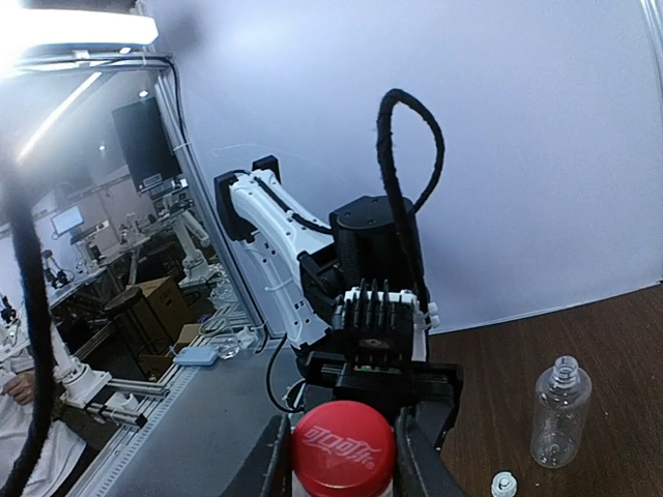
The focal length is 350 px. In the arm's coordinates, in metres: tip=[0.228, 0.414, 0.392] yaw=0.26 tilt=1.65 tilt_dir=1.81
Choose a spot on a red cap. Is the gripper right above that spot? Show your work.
Red cap: at (344, 445)
Going straight down, the gripper lands at: (342, 434)
Gap right in the picture ~ 0.001 m
Gap up in the picture ~ -0.007 m
Picture right, in the arm's axes = (cos(yaw), sin(yaw)) = (cos(0.26), sin(0.26)) = (0.966, 0.257)
Picture up, in the arm's axes = (-sin(yaw), cos(yaw)) = (-0.257, 0.966)
Move = gap right * picture right + gap up * picture up = 0.001 * (0.966, 0.257) + (-0.007) * (-0.257, 0.966) = (0.003, -0.007) m
Target = tip + move = (0.228, 0.414) + (0.003, -0.007) = (0.231, 0.407) m
Distance to move = sqrt(0.003**2 + (-0.007)**2) = 0.008 m
Lined up (within 0.02 m)? 0.008 < 0.02, so yes
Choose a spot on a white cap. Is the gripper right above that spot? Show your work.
White cap: at (505, 478)
Going straight down, the gripper lands at: (342, 434)
Gap right in the picture ~ 0.111 m
Gap up in the picture ~ 0.155 m (as if seen from straight overhead; perspective puts the point's pixel below the landing spot)
Picture right, in the arm's axes = (cos(yaw), sin(yaw)) = (cos(0.26), sin(0.26)) = (0.966, 0.257)
Picture up, in the arm's axes = (-sin(yaw), cos(yaw)) = (-0.257, 0.966)
Move = gap right * picture right + gap up * picture up = 0.111 * (0.966, 0.257) + 0.155 * (-0.257, 0.966) = (0.067, 0.178) m
Target = tip + move = (0.228, 0.414) + (0.067, 0.178) = (0.295, 0.592) m
Distance to move = sqrt(0.067**2 + 0.178**2) = 0.190 m
Lined up (within 0.02 m)? 0.190 >= 0.02, so no
